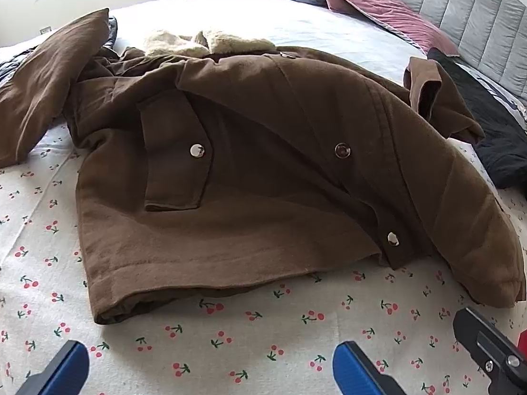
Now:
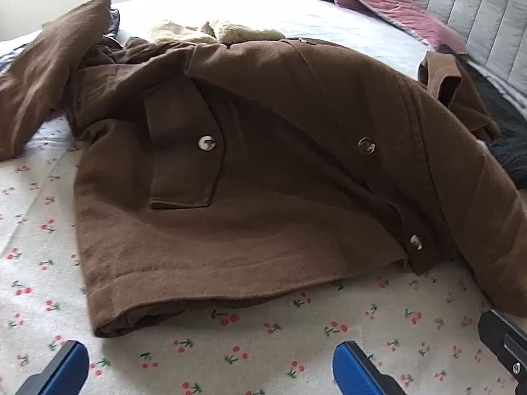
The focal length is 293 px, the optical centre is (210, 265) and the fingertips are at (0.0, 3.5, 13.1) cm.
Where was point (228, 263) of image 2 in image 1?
[212, 258]
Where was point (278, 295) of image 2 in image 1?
[257, 285]
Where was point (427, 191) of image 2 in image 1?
[400, 192]
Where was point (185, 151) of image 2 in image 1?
[177, 158]
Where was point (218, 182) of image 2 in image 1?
[206, 186]
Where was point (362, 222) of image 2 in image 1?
[338, 221]
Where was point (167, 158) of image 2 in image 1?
[160, 164]
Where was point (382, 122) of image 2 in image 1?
[354, 130]
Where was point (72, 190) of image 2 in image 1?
[74, 194]
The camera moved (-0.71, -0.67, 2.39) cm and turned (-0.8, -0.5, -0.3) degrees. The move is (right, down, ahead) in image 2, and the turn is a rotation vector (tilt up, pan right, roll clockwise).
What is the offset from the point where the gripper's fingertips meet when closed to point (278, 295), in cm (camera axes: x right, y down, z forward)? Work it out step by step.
In image 1: (257, 285)
Lens distortion: small
With the camera's turn undone = (257, 285) rotated by (0.8, 0.5, 0.3) degrees = (259, 281)
Shift in x = 259 - 278 = -19 px
Pixels from centre = 259 - 210 = 49 px
Depth = (focal length · move right - pixels from centre · move ahead) / shift = (293 · (-0.71) - 49 · 2.39) / (-19) = (-208.03 - 117.11) / (-19) = -325.14 / (-19) = 17.1 cm
Right of the camera = (x - centre x) · depth / focal length = (278 - 210) · 17.1 / 293 = 4.0 cm
Down from the camera = (y - centre y) · depth / focal length = (295 - 265) · 17.1 / 293 = 1.8 cm
From the fingertips = (right, down, depth) - fingertips = (4.0, 1.8, 17.1) - (0.0, 3.5, 13.1) = (4.0, -1.7, 4.0) cm
Is that point where the fingertips would close? no
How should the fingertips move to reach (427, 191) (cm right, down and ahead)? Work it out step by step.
In image 1: (400, 192)
Lens distortion: too large to triangulate
Estimated depth ≈ 17.1 cm
Right of the camera ≈ 16.5 cm
Down from the camera ≈ -5.6 cm
From the fingertips = (right, down, depth) - fingertips = (16.5, -5.6, 17.1) - (0.0, 3.5, 13.1) = (16.5, -9.1, 4.0) cm
Is that point where the fingertips would close? no
